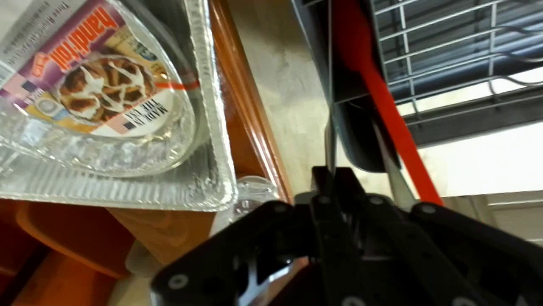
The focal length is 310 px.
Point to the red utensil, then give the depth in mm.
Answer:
[396,127], 271 mm

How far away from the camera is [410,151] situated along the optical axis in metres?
0.264

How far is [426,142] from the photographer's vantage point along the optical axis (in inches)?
14.32

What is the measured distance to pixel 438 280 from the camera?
0.076 meters

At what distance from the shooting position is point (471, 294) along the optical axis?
0.235 feet

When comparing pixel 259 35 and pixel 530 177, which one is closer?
pixel 259 35

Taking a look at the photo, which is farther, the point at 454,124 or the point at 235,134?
the point at 454,124

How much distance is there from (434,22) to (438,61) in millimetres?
55

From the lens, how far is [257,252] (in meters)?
0.106

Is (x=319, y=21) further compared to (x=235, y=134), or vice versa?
(x=235, y=134)

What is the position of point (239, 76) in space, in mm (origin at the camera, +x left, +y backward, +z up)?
(33, -300, 74)

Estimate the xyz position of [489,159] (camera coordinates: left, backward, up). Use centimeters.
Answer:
(-35.7, -51.6, -0.9)

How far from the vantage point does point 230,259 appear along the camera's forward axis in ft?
0.303

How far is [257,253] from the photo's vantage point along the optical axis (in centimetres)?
10.6

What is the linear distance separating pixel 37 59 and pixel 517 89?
50.0 centimetres

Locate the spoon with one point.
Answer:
(395, 174)

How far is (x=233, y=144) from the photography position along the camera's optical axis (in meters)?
0.346

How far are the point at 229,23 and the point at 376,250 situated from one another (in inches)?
9.17

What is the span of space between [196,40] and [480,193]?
59.6 cm
